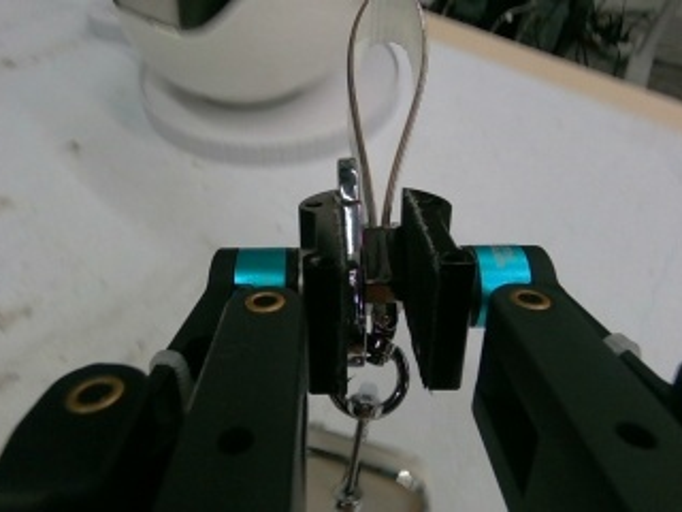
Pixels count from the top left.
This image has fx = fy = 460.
Please verify whether the lens is less than 13 cm from the spot at pixel 674,267.
no
Please verify whether the lens is less than 60 cm from the spot at pixel 591,141.
yes
What's the depth to the spot at pixel 226,182? Tell me briefly.
Approximately 24.6 cm.
Identify whichever of the spot at pixel 235,158 and the spot at pixel 661,278 lies farther from the camera. Tell me briefly.
The spot at pixel 235,158, by depth.
Compute the depth of the spot at pixel 33,218 in camera coordinates. Tell me briefly.
It's 22.7 cm away.
I want to know how far the spot at pixel 120,182 is from the camera. Tell me briefly.
I'd say 24.5 cm.
